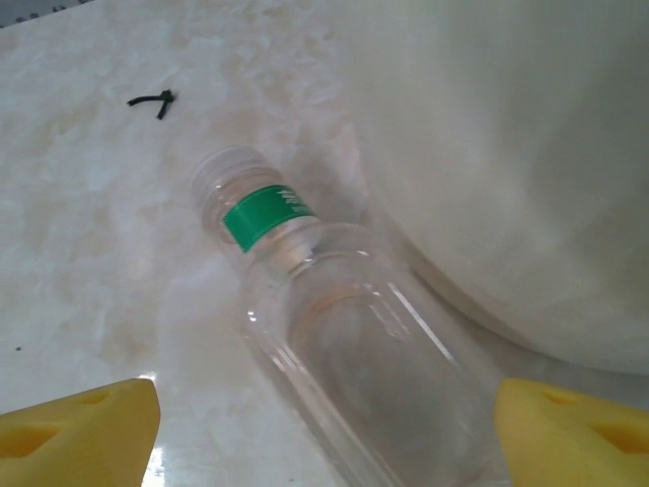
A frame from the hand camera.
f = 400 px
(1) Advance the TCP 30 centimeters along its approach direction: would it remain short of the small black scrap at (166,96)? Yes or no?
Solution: No.
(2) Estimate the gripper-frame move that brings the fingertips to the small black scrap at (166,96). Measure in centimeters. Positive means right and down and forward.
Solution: [-9.6, -5.0, 19.0]
